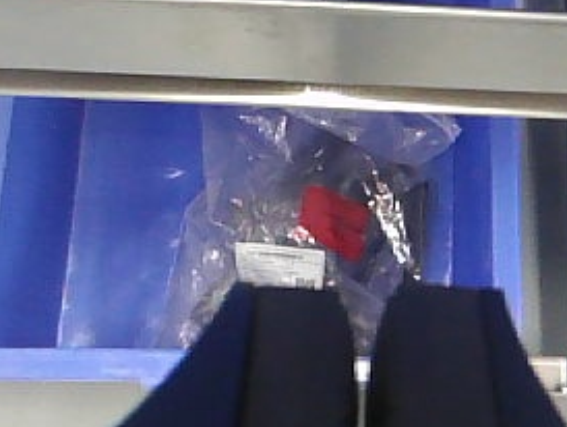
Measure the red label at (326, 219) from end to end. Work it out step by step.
Actual size ≈ 5.5 cm
Opposite edges: (301, 209), (366, 236)
Apparent size = √((366 − 301)² + (236 − 209)²) = 70 px
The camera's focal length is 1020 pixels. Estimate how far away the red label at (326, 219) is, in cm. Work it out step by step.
Distance = focal length × actual size / apparent size = 1020 × 5.5 / 70 = 80.1 cm
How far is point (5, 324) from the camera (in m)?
0.689
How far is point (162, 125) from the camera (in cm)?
85.8
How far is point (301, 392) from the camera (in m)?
0.096
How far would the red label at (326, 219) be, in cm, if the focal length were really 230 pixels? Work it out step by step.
Distance = focal length × actual size / apparent size = 230 × 5.5 / 70 = 18.1 cm
